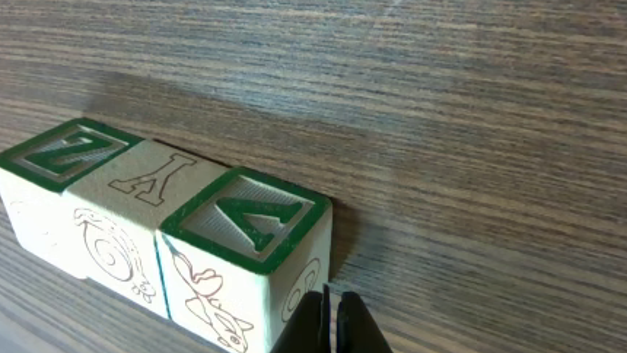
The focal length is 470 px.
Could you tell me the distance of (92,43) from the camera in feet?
0.42

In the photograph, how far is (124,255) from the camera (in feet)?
0.37

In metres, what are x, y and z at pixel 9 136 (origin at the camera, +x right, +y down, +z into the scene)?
(-0.113, -0.015, 0.179)

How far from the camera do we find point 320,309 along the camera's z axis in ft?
0.28

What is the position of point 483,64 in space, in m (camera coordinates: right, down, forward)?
(0.030, -0.020, 0.081)

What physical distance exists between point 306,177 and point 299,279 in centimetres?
2.4

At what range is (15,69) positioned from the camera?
155mm

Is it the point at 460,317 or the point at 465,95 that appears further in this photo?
the point at 460,317

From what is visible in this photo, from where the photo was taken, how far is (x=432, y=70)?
86 mm

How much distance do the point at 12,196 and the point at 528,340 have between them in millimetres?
134

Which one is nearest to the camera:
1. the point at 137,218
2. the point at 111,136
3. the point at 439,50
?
the point at 439,50

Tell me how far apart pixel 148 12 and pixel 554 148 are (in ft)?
0.31

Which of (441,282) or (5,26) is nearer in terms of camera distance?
(441,282)

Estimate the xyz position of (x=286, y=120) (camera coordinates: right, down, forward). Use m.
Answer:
(-0.006, -0.013, 0.109)

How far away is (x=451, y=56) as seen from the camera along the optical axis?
0.08 m

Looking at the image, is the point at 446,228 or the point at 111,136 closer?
the point at 446,228

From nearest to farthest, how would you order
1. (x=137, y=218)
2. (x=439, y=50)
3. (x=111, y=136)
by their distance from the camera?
(x=439, y=50)
(x=137, y=218)
(x=111, y=136)

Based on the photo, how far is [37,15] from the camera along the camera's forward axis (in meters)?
0.14

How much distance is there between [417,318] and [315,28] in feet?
0.25

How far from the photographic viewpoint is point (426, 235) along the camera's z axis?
0.346 ft

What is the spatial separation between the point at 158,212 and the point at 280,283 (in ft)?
0.11

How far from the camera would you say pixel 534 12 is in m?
0.07

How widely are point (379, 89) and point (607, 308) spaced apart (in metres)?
0.06
